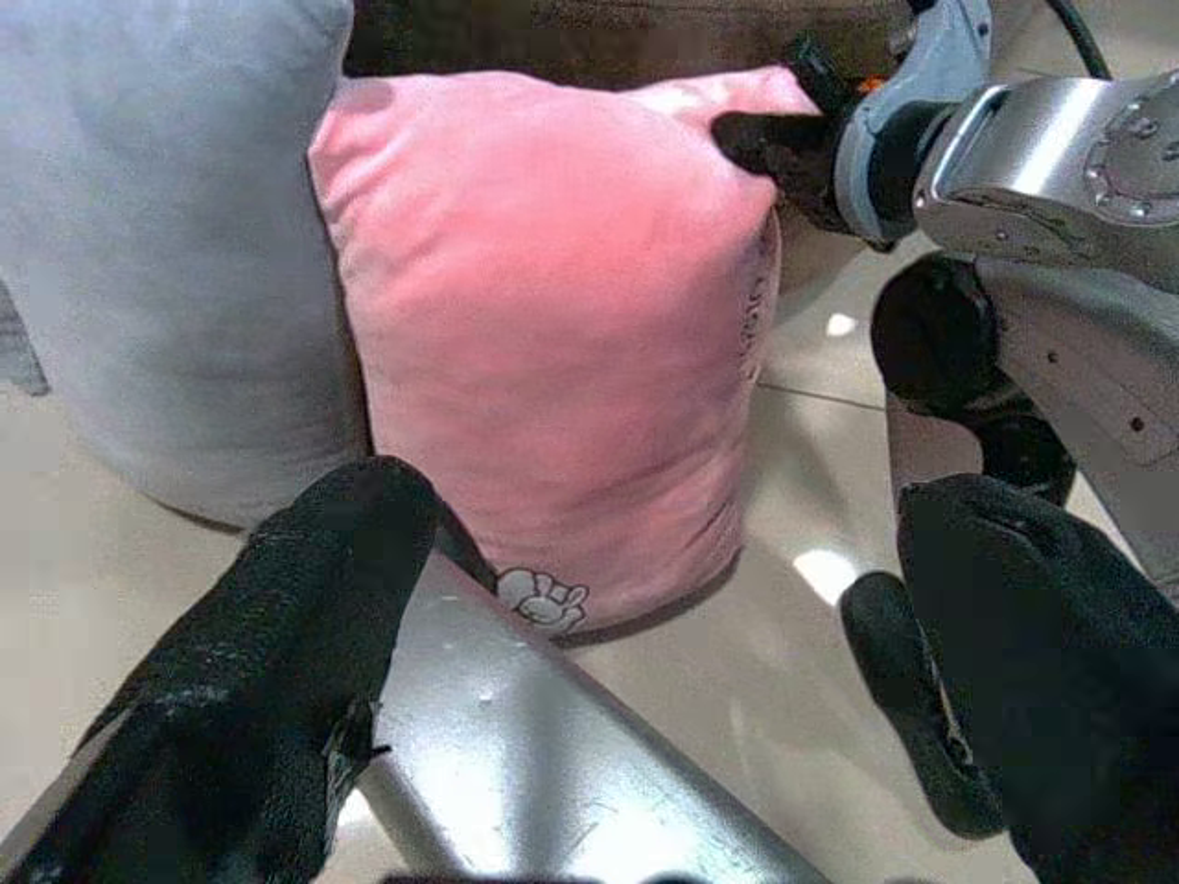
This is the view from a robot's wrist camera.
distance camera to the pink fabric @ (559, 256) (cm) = 36.3
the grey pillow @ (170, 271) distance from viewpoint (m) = 0.359
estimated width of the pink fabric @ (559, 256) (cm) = 23.6
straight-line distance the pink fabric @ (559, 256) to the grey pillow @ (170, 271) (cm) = 18.8
